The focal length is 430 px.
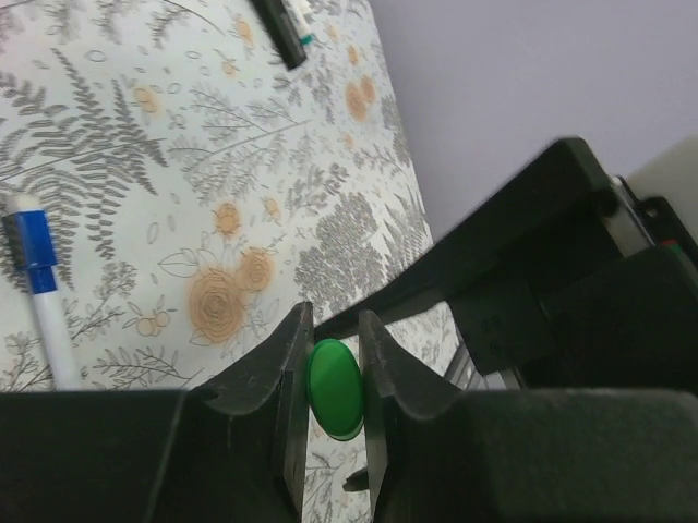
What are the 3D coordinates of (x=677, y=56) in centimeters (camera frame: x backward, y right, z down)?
(-43.5, 34.7, -21.5)

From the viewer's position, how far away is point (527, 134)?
52.1cm

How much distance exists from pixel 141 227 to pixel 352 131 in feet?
0.861

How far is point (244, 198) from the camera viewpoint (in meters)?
0.288

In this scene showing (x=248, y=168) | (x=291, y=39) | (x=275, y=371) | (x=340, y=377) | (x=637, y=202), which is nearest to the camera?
(x=275, y=371)

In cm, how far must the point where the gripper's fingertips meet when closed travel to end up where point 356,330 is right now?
2.4

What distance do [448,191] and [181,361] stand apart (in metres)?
0.452

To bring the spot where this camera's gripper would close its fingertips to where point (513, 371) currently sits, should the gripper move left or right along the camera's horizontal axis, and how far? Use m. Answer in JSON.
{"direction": "right", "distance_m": 0.074}

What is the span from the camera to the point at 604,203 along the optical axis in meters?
0.139

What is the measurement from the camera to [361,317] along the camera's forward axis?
0.130 metres

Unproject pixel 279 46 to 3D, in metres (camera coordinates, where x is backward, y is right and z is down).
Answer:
(-0.338, -0.048, -0.174)

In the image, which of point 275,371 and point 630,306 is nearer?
point 275,371

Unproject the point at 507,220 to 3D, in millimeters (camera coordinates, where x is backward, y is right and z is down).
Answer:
(-144, 57, -15)

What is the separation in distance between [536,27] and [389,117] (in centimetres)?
19.0

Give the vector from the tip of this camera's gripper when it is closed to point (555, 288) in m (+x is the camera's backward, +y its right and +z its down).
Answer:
(-0.005, 0.079, -0.010)

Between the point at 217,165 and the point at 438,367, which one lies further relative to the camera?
the point at 438,367

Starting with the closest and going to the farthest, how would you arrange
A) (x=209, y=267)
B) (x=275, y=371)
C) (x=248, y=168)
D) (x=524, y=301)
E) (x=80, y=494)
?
(x=80, y=494) → (x=275, y=371) → (x=524, y=301) → (x=209, y=267) → (x=248, y=168)

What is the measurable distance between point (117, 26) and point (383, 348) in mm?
230

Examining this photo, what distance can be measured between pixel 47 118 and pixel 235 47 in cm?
15.1

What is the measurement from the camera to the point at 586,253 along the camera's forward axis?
146 mm

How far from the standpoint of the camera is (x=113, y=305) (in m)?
0.204

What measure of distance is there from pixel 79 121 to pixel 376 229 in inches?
11.56

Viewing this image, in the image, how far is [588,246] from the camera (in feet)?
0.477

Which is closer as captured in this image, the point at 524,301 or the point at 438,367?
the point at 524,301

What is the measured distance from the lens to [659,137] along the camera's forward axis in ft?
1.523

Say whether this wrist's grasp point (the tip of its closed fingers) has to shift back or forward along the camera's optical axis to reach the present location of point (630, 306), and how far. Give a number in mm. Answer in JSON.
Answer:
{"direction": "back", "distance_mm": 19}

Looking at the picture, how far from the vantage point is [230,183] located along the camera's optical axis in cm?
27.9
